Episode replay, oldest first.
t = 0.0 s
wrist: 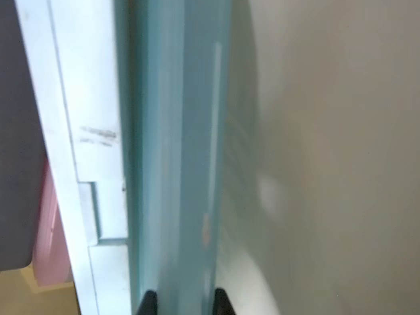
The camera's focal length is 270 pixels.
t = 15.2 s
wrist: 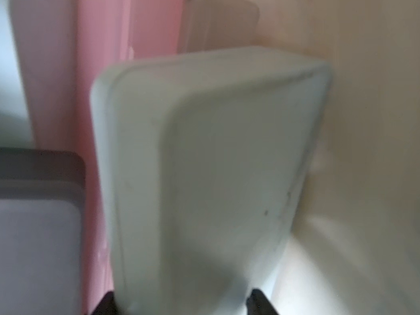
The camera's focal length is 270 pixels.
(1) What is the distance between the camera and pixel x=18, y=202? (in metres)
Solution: 0.080
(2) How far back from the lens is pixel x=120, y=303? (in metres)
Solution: 0.079
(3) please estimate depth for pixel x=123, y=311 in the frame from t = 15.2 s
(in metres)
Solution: 0.080
